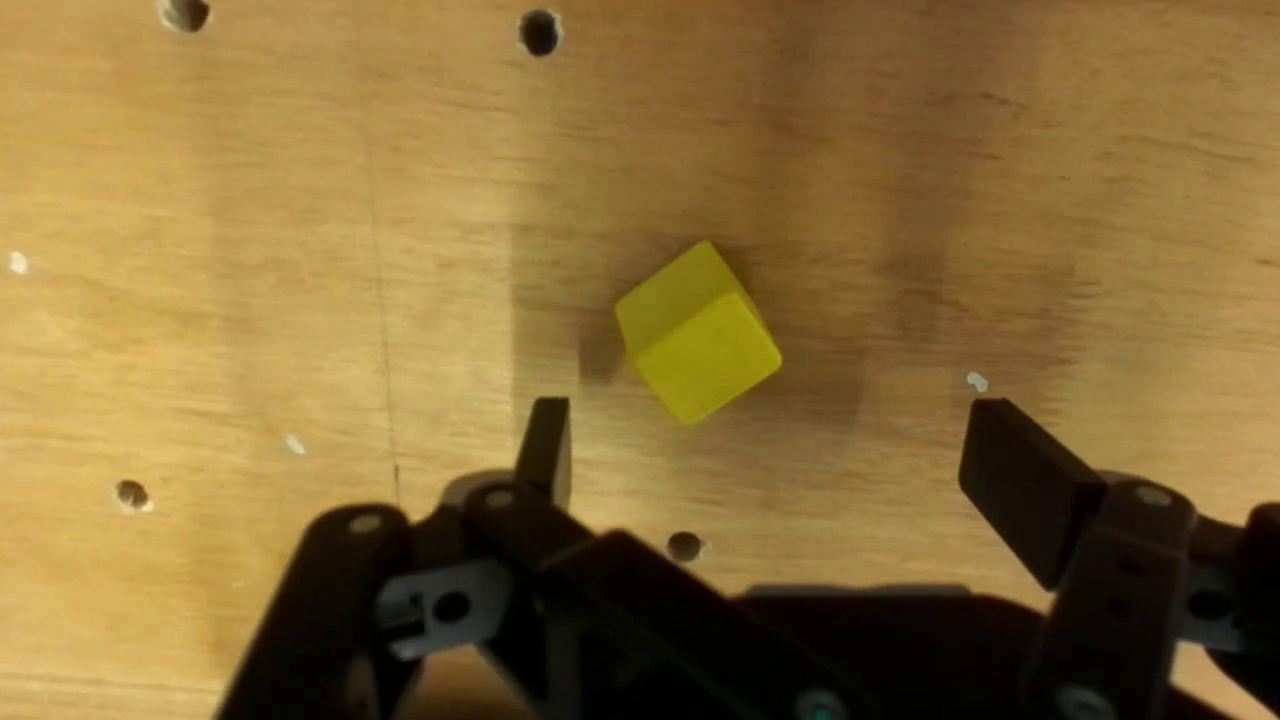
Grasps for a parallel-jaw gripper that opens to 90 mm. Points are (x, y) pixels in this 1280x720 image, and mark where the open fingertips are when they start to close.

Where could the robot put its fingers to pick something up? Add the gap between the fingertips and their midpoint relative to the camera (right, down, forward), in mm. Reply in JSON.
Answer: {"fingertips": [[612, 382], [789, 263]], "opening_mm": 51, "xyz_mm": [13, -9, 173]}

